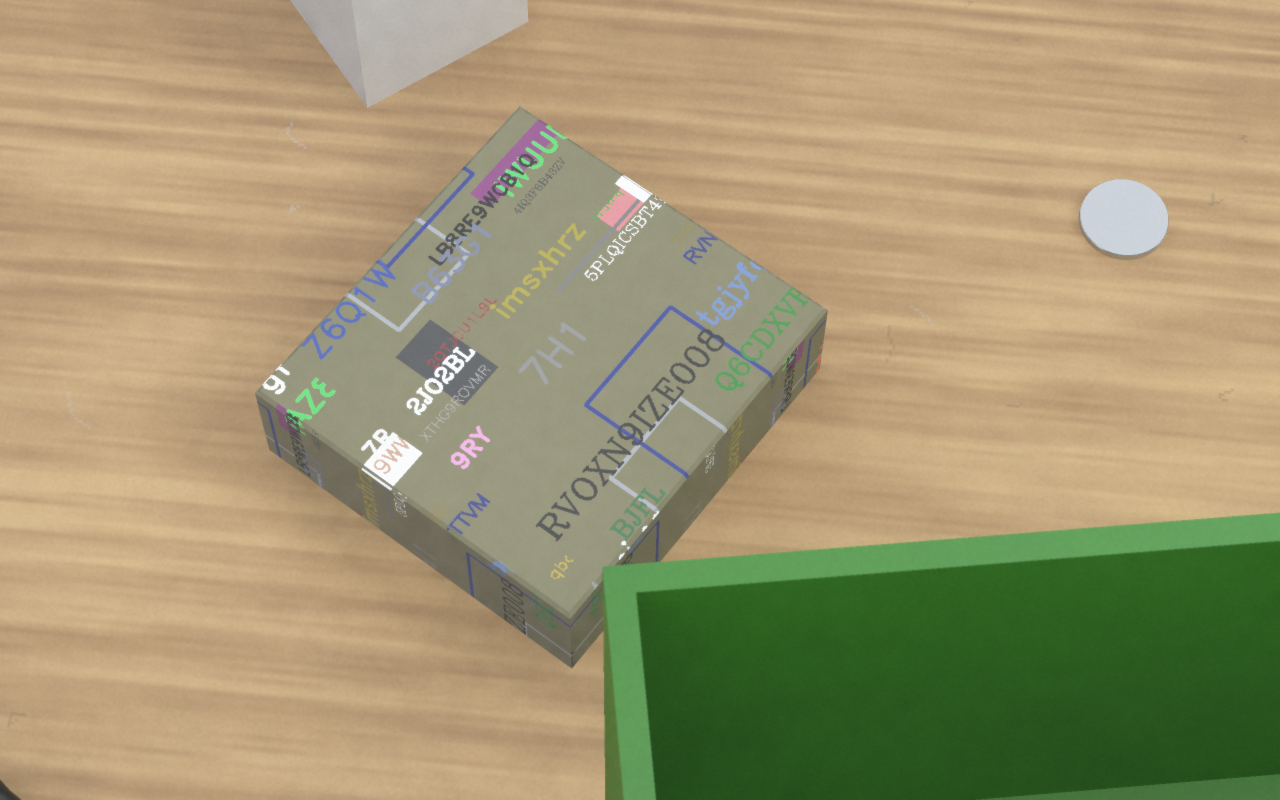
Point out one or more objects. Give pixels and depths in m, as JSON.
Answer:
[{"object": "coin", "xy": [1123, 219], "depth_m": 0.605}]

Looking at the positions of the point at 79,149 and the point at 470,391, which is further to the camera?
the point at 79,149

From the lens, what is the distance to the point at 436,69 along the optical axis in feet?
2.042

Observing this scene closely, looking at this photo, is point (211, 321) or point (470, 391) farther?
point (211, 321)

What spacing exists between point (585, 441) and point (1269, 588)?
14.7 centimetres

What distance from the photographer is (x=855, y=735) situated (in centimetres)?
50.7

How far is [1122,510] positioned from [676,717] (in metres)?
0.130

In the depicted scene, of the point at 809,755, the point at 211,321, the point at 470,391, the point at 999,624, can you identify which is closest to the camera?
the point at 999,624

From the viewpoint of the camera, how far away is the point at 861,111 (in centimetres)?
61.9

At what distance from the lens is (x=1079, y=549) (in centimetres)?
44.2

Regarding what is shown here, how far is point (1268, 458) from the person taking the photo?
0.583 m

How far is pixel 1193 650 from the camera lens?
19.04 inches

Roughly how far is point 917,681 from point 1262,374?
0.144 metres

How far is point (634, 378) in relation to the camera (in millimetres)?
559

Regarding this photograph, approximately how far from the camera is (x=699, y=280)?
22.39 inches

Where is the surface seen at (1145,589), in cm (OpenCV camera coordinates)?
(8.1, 3.0, 45.6)

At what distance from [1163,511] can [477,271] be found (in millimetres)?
147

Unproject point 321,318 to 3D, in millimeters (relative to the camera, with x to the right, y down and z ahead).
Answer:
(-66, -17, 595)
